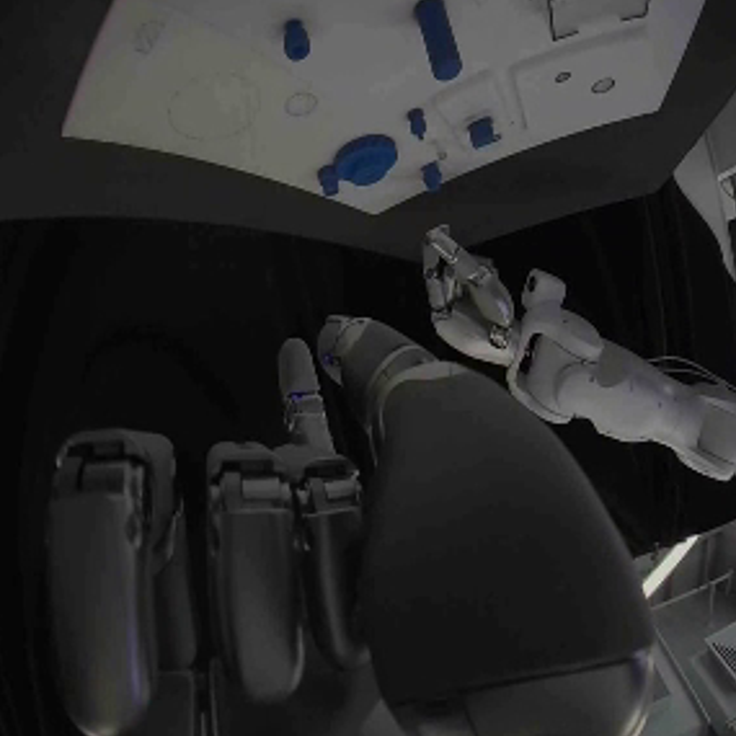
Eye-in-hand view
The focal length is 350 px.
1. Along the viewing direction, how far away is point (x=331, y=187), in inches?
12.8 inches
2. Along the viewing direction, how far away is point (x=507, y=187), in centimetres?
48.2 centimetres
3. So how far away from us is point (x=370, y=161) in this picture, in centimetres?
30.4 centimetres
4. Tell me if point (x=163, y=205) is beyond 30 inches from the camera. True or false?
false
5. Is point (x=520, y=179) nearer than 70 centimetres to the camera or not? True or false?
true
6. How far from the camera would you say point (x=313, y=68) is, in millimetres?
189 millimetres
